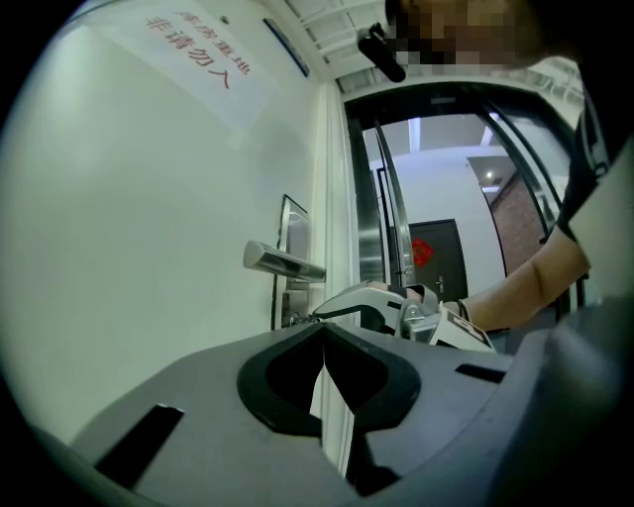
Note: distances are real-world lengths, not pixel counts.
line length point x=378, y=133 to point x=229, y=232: 115.1 centimeters
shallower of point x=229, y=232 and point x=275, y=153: Point x=229, y=232
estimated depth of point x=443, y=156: 294.6 centimeters
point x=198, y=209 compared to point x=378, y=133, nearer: Point x=198, y=209
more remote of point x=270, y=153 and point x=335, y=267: Point x=335, y=267
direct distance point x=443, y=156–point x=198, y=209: 519.4 centimeters
